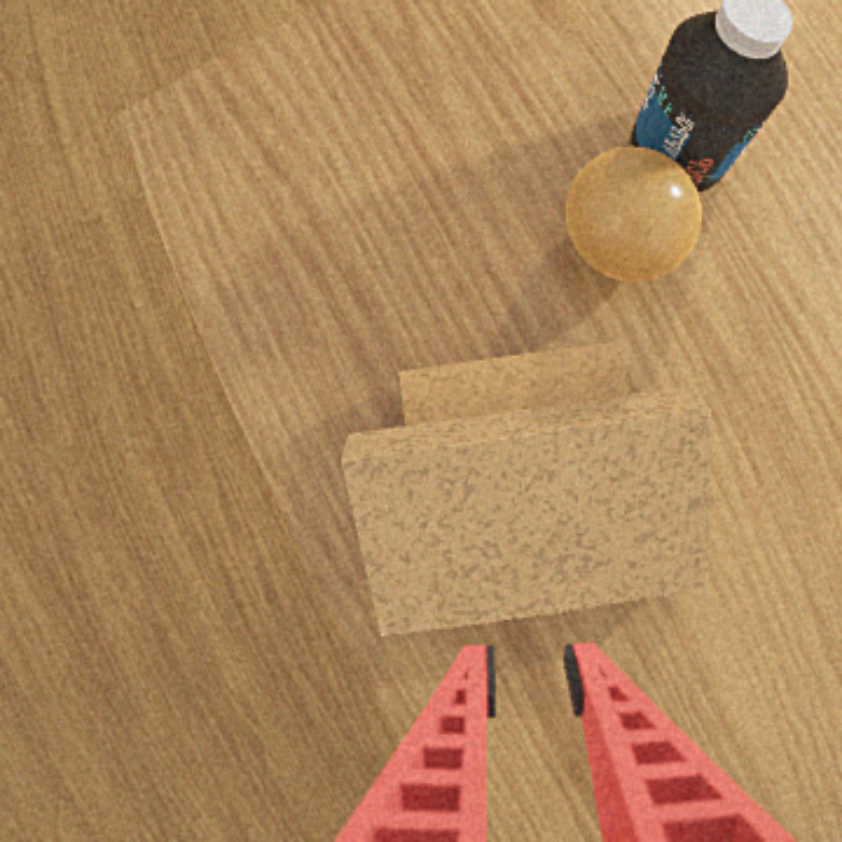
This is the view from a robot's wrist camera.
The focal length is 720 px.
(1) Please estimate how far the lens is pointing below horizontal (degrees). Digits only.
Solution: 83
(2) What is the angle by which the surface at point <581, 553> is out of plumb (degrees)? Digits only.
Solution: 66
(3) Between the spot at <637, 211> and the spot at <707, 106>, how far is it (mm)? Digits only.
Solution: 57
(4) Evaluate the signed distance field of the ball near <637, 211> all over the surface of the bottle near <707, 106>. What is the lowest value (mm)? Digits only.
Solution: 5
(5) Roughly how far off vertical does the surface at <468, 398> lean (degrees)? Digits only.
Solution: 90
